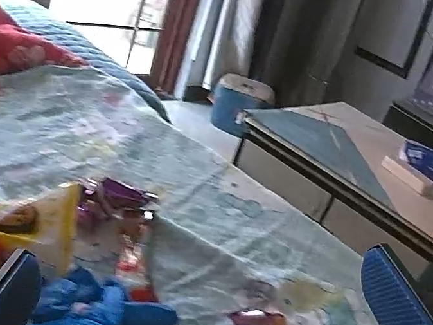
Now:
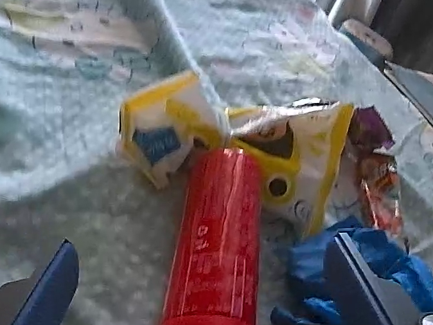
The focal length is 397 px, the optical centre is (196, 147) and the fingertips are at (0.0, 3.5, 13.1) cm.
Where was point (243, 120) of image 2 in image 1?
out of view
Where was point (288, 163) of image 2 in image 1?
[29, 237]
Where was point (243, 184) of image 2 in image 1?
out of view
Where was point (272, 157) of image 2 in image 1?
[17, 235]
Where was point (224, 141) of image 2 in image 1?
out of view
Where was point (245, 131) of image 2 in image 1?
out of view
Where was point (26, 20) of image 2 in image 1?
out of view
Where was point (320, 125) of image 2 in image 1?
[52, 204]
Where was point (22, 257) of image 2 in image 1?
out of view
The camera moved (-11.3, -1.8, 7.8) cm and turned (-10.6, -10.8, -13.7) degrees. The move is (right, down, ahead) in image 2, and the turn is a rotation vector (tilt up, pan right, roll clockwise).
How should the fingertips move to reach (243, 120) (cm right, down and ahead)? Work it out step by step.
In image 1: out of view, so can't triangulate
Depth by eye ≈ 18.9 cm
Right of the camera = (x − centre x) × depth ÷ focal length = (243 − 196) × 18.9 ÷ 397 = 2.2 cm
Down from the camera = (y − centre y) × depth ÷ focal length = (120 − 147) × 18.9 ÷ 397 = -1.3 cm
From the fingertips = (right, down, depth) − fingertips = (2.2, -1.3, 18.9) − (0.0, 3.5, 13.1) = (2.2, -4.8, 5.8) cm
Between the fingers? no
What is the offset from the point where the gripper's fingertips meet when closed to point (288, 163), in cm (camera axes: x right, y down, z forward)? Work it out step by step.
In image 1: (29, 237)
Lens distortion: too large to triangulate
Depth by eye ≈ 18.4 cm
Right of the camera = (x − centre x) × depth ÷ focal length = (288 − 196) × 18.4 ÷ 397 = 4.3 cm
Down from the camera = (y − centre y) × depth ÷ focal length = (163 − 147) × 18.4 ÷ 397 = 0.7 cm
From the fingertips = (right, down, depth) − fingertips = (4.3, 0.7, 18.4) − (0.0, 3.5, 13.1) = (4.3, -2.8, 5.3) cm
Between the fingers? no
